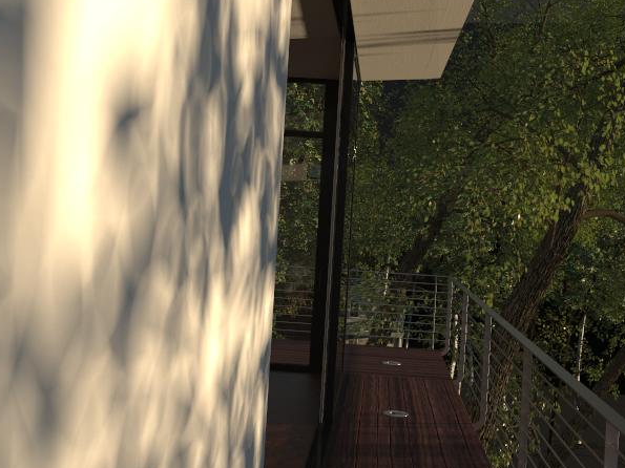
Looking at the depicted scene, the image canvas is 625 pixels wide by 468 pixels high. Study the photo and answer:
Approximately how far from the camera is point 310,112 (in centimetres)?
784

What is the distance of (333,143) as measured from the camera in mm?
7823

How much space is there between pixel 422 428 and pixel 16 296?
19.5 ft

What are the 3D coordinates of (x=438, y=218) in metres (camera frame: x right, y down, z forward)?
(2.44, -0.30, 17.97)

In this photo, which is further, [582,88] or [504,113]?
[582,88]

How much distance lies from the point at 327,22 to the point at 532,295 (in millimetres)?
6044

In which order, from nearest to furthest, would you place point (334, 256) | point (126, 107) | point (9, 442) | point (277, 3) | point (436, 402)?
point (9, 442), point (126, 107), point (277, 3), point (334, 256), point (436, 402)

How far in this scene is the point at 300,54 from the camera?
21.1 ft

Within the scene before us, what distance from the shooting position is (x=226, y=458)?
0.61 m

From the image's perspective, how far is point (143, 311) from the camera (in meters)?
0.36

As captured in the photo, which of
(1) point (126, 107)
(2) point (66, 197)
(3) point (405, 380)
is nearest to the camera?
(2) point (66, 197)

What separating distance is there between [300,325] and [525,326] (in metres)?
3.75

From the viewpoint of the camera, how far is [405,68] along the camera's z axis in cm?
761

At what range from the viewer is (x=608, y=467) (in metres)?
2.93

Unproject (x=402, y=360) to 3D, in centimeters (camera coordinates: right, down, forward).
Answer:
(85, 119, 879)

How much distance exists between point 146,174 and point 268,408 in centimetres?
614

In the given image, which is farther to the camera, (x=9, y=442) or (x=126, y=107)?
(x=126, y=107)

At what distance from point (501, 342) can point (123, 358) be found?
10.5 metres

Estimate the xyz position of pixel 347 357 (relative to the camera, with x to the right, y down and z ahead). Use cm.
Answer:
(32, 116, 878)

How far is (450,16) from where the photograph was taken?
5.69 meters

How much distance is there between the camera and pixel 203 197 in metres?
0.47

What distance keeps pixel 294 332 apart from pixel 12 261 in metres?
7.70

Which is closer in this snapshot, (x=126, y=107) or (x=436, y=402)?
(x=126, y=107)
